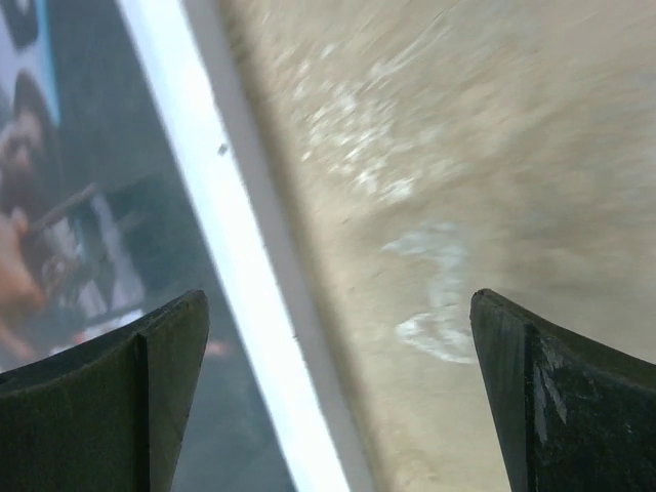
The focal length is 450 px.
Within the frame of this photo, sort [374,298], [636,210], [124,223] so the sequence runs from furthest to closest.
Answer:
1. [124,223]
2. [374,298]
3. [636,210]

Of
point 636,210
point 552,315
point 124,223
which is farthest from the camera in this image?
point 124,223

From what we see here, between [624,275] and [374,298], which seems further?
[374,298]

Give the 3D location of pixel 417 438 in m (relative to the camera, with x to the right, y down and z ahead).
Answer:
(0.040, 0.085, 0.193)

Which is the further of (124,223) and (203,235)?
(124,223)

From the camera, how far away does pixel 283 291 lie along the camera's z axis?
0.20 m

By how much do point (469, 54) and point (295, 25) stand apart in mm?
66

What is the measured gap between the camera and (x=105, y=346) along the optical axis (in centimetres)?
9.5

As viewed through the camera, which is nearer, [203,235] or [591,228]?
[591,228]

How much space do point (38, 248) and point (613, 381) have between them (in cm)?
31.9

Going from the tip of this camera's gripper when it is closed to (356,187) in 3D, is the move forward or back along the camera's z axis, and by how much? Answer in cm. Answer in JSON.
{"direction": "forward", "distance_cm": 2.3}

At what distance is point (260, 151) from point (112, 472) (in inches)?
5.22

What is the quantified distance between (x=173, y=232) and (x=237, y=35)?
0.10 metres

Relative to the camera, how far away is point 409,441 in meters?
0.20

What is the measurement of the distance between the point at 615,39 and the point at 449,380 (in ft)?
0.42

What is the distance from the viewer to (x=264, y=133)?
0.608 feet

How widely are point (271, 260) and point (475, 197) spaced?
0.09m

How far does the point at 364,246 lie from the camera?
0.585 feet

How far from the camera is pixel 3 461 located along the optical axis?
0.201 ft

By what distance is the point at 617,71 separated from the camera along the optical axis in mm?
123

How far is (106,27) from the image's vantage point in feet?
0.69

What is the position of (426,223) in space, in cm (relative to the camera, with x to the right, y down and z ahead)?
(3.7, -0.8, 16.3)

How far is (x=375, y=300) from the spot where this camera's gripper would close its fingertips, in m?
0.04

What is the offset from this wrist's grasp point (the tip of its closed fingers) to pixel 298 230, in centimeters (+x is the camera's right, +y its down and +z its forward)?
(-1.6, -2.5, 4.2)

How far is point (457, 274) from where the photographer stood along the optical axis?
163mm

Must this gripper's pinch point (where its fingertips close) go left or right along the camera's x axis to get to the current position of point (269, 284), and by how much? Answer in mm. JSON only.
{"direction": "left", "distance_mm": 31}

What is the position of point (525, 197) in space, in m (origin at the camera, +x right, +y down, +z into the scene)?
(0.065, -0.016, 0.144)
